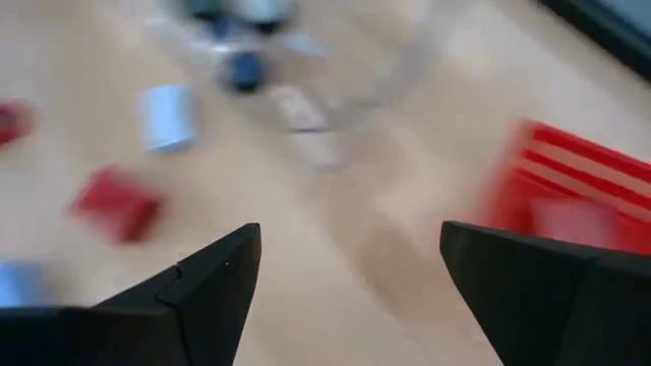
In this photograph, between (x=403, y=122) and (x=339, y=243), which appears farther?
(x=403, y=122)

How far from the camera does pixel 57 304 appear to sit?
0.279 meters

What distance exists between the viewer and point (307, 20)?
1.092 ft

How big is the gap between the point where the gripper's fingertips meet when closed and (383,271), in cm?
16.0

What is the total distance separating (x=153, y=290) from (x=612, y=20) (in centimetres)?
38.2

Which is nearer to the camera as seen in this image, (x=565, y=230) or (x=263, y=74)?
(x=565, y=230)

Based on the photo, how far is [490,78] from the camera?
11.50 inches

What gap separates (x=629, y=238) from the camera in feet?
0.785

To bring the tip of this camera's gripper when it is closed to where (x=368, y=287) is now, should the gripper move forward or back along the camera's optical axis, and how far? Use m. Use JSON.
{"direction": "forward", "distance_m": 0.145}

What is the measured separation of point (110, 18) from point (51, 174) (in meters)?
0.182

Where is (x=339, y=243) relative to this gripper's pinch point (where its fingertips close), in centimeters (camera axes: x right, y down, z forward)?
(0.2, 3.2, 15.8)

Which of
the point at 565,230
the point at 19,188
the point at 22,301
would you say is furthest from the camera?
the point at 19,188

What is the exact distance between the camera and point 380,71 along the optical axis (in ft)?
1.007

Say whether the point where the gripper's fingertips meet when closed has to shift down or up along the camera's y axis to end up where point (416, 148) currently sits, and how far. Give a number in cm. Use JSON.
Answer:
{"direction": "up", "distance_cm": 4.6}

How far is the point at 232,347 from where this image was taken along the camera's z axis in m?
0.082

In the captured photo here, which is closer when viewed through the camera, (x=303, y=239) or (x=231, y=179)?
(x=303, y=239)

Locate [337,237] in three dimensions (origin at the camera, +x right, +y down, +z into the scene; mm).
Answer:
(11, 45, 268)

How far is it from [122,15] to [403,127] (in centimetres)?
33.2

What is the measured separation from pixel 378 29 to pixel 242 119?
158mm

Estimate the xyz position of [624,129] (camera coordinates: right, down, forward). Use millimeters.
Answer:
(243, -42, 266)

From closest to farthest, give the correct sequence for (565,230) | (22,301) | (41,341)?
(41,341), (565,230), (22,301)

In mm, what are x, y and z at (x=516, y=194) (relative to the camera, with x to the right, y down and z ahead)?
(152, 11, 260)

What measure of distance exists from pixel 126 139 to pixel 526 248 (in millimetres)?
343

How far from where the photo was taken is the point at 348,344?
0.804 feet

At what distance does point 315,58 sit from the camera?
319mm

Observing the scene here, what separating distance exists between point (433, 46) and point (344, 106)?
4.04 inches

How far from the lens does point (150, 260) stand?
0.280 meters
